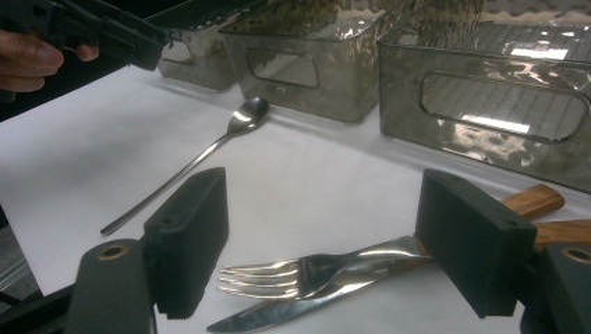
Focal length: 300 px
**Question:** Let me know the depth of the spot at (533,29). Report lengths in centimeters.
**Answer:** 33.6

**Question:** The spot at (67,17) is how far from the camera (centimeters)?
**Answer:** 20.2

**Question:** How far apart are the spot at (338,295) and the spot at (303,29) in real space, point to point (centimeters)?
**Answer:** 36.0

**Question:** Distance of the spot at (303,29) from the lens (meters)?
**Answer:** 0.412

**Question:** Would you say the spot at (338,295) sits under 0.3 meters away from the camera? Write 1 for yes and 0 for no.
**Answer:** 1

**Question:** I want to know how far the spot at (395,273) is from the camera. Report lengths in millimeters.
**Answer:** 160

